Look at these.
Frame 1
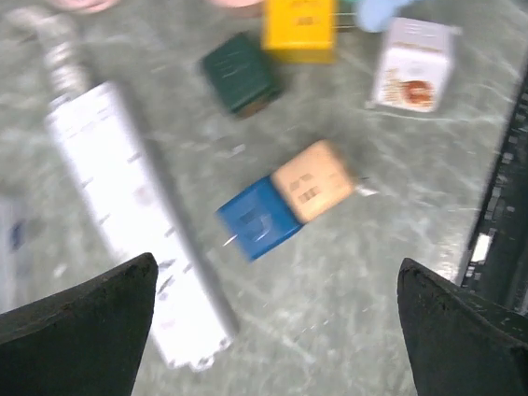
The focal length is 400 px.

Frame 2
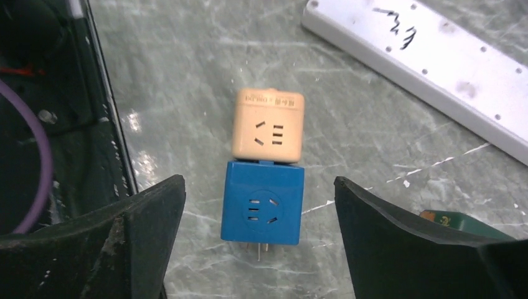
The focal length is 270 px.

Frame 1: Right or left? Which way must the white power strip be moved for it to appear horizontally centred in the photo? right
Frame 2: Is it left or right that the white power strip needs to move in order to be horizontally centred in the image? left
